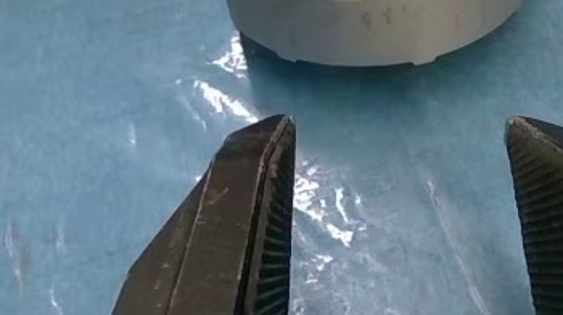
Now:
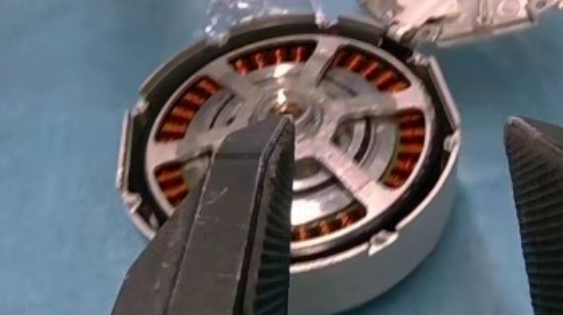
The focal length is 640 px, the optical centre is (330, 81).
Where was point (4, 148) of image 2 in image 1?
out of view
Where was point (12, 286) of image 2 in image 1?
[93, 100]
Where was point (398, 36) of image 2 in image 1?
out of view
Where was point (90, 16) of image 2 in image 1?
out of view
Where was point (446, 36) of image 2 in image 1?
out of view
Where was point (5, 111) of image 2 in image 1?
out of view
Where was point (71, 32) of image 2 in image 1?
out of view
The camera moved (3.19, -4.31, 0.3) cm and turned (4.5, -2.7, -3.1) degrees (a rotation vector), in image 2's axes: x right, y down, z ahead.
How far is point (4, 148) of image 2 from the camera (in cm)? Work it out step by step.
Same point in image 1: out of view, so can't triangulate
Depth by eye ~ 22.3 cm
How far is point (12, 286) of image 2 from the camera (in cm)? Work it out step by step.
Same point in image 1: (93, 100)
Lens distortion: small
Without the rotation = (93, 100) rotated by (-4.5, 2.7, 3.1) degrees = (124, 138)
Parallax in y = 138 - 286 = -148 px
Pixels from centre = 138 - 81 = 57 px
Depth = (focal length * move down - pixels from centre * move ahead) / parallax = (640 * (-4.31) - 57 * 0.3) / (-148) = (-2758.4 - 17.1) / (-148) = -2775.5 / (-148) = 18.8 cm
